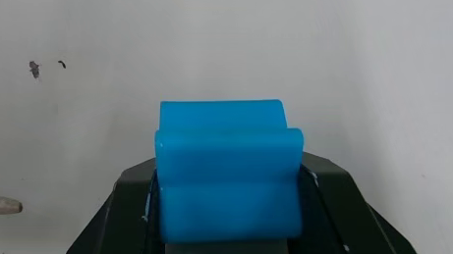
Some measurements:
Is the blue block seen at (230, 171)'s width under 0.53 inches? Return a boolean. False
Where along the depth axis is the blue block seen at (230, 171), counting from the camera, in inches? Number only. 3.1
